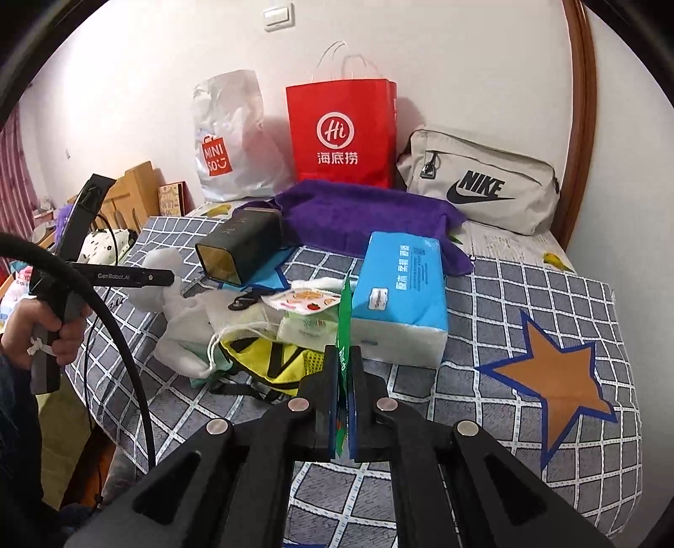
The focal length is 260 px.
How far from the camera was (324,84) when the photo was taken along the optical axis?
1.397 feet

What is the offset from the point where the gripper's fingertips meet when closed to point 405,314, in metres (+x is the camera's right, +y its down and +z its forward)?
(0.052, -0.013, 0.082)

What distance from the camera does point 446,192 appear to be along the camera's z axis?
1.522 ft

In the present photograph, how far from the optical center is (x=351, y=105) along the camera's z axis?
1.448ft

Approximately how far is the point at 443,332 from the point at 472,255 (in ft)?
0.714

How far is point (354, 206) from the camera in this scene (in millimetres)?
517

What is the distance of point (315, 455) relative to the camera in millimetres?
65

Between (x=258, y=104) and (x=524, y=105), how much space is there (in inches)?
25.55

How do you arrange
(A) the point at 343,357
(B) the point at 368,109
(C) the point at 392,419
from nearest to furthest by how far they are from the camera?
(C) the point at 392,419, (A) the point at 343,357, (B) the point at 368,109

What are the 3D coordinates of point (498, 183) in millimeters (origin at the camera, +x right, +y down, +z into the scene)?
(308, -203, 416)

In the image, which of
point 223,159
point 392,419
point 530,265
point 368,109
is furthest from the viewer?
point 223,159

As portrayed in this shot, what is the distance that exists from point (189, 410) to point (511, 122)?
2.681ft

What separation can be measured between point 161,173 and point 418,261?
43.33 inches

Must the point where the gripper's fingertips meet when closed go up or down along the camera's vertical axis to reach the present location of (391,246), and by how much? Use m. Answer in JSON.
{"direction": "up", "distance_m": 0.083}

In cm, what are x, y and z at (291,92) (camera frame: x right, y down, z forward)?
(-11.2, -43.5, 45.3)

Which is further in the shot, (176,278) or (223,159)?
(223,159)

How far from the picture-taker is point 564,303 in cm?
27.1

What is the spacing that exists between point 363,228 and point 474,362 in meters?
0.293

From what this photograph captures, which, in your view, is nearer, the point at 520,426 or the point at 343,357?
the point at 343,357

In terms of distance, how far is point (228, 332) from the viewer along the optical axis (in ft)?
0.674

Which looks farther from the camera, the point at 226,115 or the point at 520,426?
the point at 226,115

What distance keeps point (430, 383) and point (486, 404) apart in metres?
0.056

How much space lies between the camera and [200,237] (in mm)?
451

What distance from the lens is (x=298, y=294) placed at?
238 mm

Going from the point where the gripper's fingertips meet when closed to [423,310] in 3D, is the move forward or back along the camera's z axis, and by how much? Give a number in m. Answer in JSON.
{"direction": "forward", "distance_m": 0.084}

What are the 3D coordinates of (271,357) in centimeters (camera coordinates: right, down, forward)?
(-6.0, 6.0, 21.2)

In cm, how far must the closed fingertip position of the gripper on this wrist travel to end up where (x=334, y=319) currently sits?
8.5
